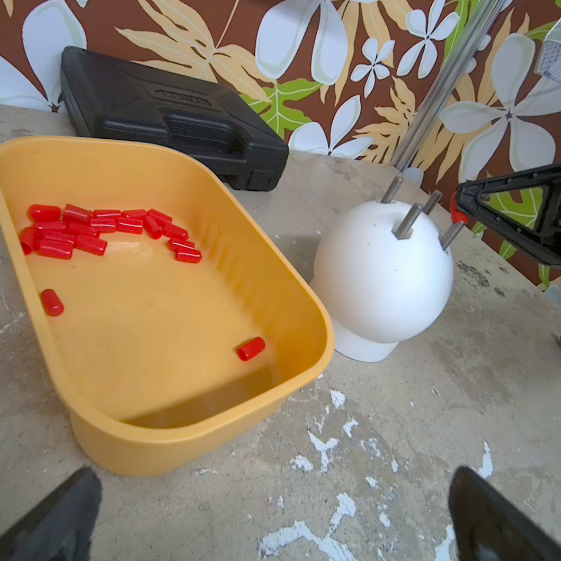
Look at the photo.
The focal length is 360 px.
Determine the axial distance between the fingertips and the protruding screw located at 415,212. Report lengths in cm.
20.1
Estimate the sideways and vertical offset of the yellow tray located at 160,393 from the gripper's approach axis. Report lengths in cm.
7.5 to the left / 7.1 down
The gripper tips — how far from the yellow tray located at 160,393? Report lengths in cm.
15.3
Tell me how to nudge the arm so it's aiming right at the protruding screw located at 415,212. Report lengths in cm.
10.2 to the right / 1.4 up
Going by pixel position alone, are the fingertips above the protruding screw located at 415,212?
no
